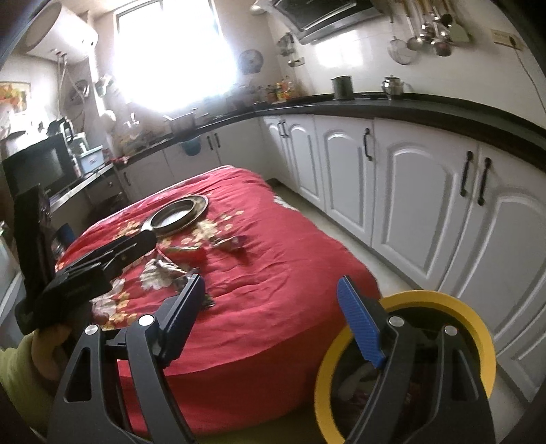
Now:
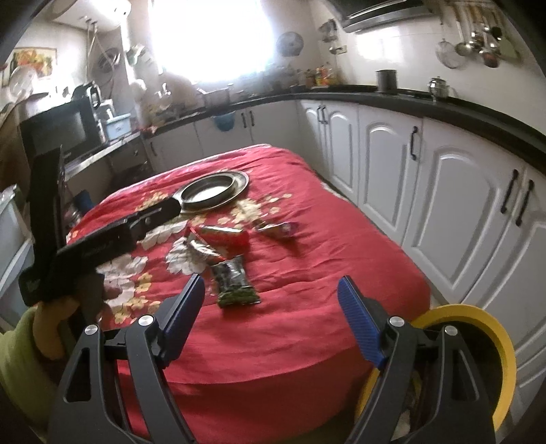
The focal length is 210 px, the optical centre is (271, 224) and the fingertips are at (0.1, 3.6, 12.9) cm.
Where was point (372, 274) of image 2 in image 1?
[310, 272]
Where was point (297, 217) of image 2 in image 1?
[247, 230]
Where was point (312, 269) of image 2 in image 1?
[257, 274]
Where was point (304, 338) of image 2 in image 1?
[249, 331]
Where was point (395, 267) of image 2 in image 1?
[335, 264]
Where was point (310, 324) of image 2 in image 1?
[253, 319]
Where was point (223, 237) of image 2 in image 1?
[184, 254]
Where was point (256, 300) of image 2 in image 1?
[210, 303]
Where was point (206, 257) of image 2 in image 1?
[170, 273]
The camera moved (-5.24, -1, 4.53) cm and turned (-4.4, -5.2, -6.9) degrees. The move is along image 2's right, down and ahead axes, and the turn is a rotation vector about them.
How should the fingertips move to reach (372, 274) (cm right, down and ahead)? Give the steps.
In image 1: (310, 272)
Lens distortion: too large to triangulate
Depth ≈ 23.3 cm
Right of the camera ≈ 12.5 cm
Down from the camera ≈ 6.2 cm
From the fingertips = (right, down, depth) - fingertips = (12.5, 6.2, 23.3) - (0.1, 3.6, 12.9) = (12.4, 2.6, 10.4) cm
Is that point where the fingertips would close? no
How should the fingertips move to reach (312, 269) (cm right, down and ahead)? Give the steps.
In image 1: (257, 274)
Lens distortion: small
With the camera's turn undone = (257, 274) rotated by (4.4, 5.2, 6.9) degrees = (271, 256)
Disparity in x = 271 - 312 = -41 px
Pixels from centre = 271 - 271 = 0 px
Depth = (focal length * move right - pixels from centre * move ahead) / disparity = (210 * (-5.24) - 0 * 4.53) / (-41) = (-1100.4 - 0) / (-41) = -1100.4 / (-41) = 26.8 cm
Right of the camera ≈ 5.3 cm
Down from the camera ≈ 5.9 cm
From the fingertips = (right, down, depth) - fingertips = (5.3, 5.9, 26.8) - (0.1, 3.6, 12.9) = (5.2, 2.3, 13.9) cm
Is that point where the fingertips would close? no
